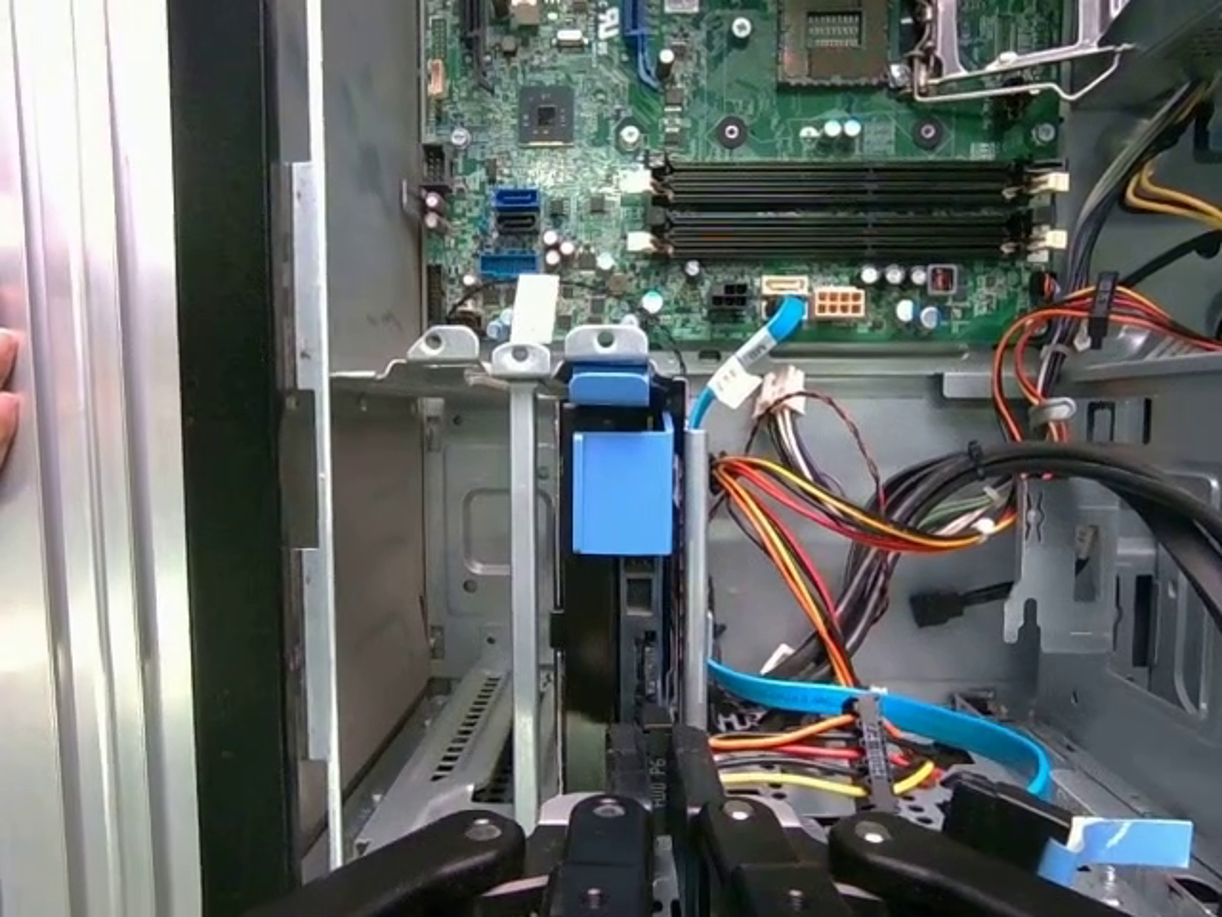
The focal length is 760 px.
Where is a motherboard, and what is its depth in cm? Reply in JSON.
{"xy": [701, 161], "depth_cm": 28.9}
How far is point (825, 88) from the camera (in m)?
0.287
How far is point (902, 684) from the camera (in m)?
0.317
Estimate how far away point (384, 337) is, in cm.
26.4
